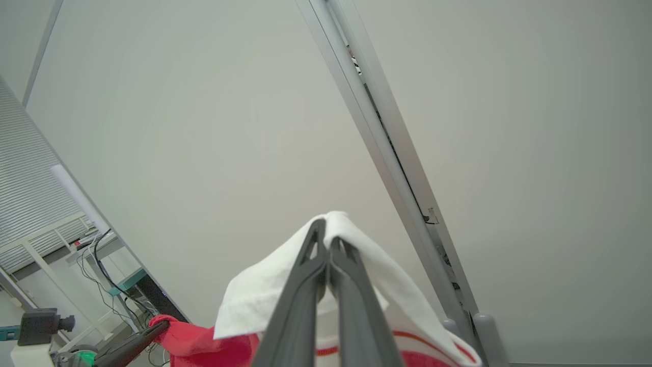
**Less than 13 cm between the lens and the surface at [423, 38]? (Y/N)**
N

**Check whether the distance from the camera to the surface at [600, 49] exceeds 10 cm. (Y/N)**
Y

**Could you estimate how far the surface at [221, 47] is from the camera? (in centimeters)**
36.5 cm

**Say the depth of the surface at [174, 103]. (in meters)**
0.439 m

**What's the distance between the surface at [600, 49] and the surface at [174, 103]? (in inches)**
22.7 in

